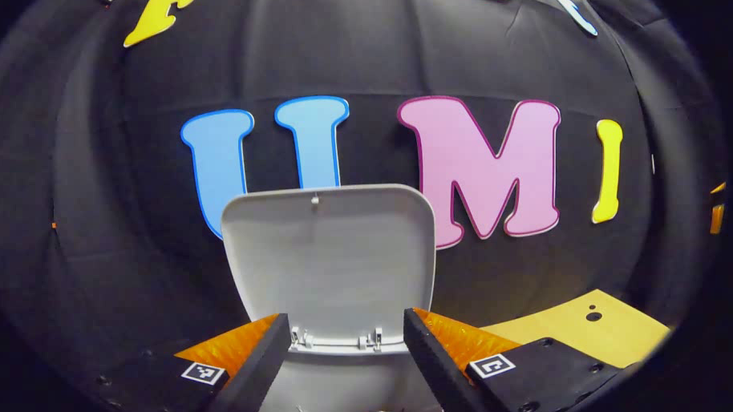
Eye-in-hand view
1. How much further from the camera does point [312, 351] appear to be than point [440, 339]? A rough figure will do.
roughly 13 cm
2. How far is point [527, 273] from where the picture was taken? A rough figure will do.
roughly 51 cm
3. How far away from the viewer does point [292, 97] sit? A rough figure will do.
roughly 38 cm
